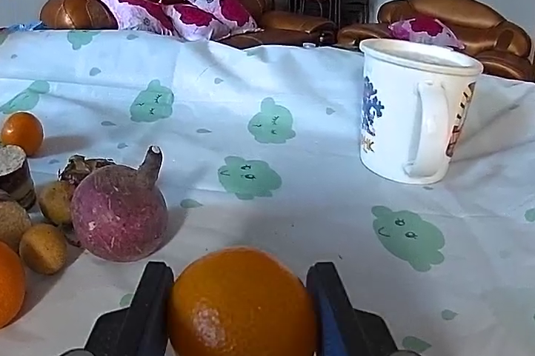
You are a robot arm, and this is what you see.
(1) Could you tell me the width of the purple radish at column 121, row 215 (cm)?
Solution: About 4.8 centimeters, judging by the image.
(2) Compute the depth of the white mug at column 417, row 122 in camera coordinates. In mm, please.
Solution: 304 millimeters or so.
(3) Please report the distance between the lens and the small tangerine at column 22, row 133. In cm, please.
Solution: Close to 32.7 centimeters.
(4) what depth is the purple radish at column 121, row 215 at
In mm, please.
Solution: About 208 millimeters.
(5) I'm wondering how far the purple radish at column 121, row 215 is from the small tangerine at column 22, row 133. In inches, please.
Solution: roughly 6.7 inches
